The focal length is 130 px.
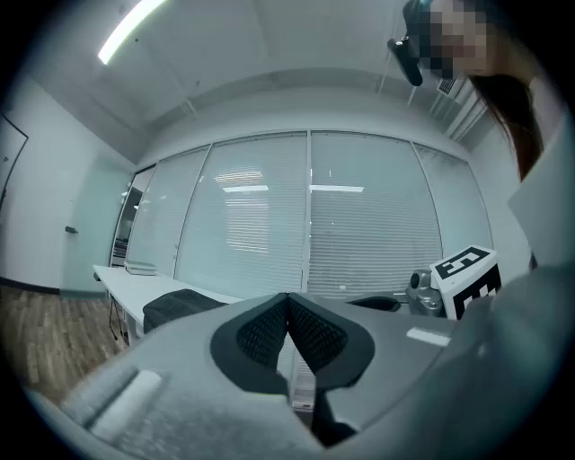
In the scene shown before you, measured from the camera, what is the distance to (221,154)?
1.284 metres

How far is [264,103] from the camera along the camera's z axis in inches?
58.21

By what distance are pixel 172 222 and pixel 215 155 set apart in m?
0.844

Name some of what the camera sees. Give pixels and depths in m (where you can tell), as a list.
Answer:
- backpack (175, 309): 0.326 m
- table (118, 278)

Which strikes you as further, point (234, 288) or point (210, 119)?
point (210, 119)

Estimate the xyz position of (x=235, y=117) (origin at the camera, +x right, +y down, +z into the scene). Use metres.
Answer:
(-0.699, -1.507, 1.470)

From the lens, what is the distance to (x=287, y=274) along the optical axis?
0.862 m

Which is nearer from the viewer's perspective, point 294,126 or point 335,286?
point 335,286

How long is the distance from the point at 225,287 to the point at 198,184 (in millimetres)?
1037

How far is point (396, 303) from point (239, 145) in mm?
1651

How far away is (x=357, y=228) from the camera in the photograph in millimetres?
874

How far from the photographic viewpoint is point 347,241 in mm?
861

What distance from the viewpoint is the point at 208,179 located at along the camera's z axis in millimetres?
1200

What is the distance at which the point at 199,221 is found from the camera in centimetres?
106.9

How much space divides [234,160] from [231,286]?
3.783 ft

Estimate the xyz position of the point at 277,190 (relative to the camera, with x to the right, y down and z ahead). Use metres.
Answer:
(-0.082, -0.304, 1.053)

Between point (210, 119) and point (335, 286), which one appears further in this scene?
point (210, 119)

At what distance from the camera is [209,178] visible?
1202mm
